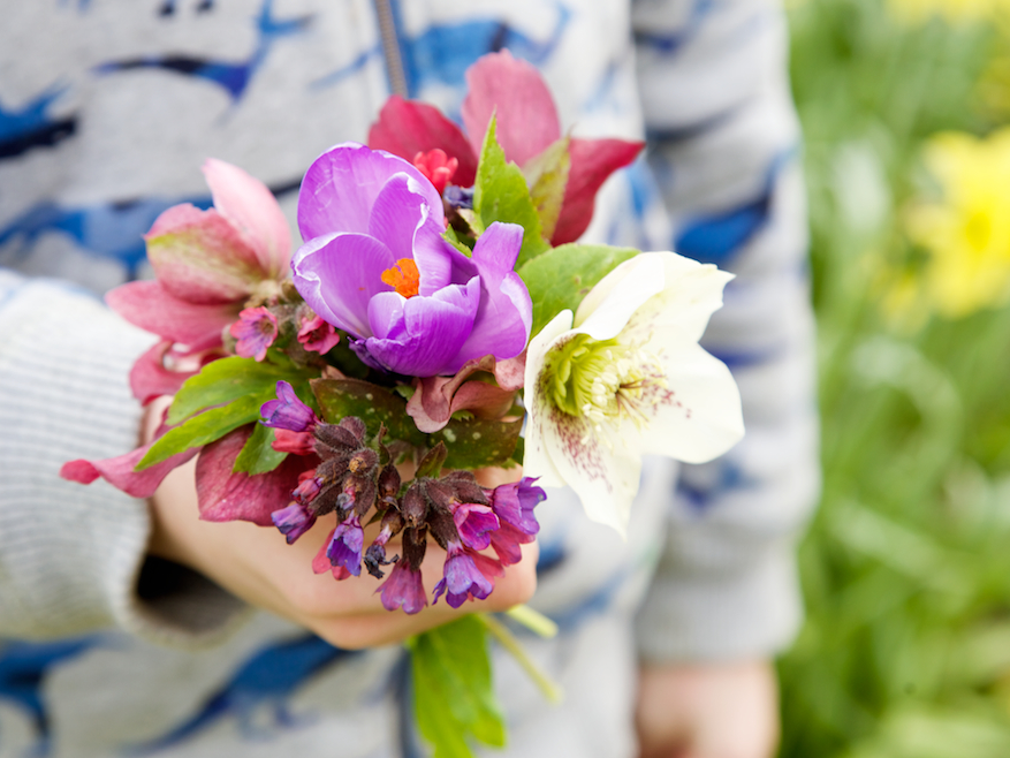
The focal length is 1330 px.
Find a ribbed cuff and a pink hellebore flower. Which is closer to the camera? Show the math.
Ribbed cuff: at (54, 514), depth ≈ 31.8 cm
Pink hellebore flower: at (513, 136), depth ≈ 26.5 cm
Compare the depths: 26.5 < 31.8
Answer: pink hellebore flower
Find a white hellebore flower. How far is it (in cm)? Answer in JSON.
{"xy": [629, 383], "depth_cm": 25.0}
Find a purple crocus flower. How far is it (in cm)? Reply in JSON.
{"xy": [404, 266], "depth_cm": 23.8}
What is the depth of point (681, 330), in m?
0.248
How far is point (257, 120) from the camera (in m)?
0.373
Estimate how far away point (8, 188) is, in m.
0.376
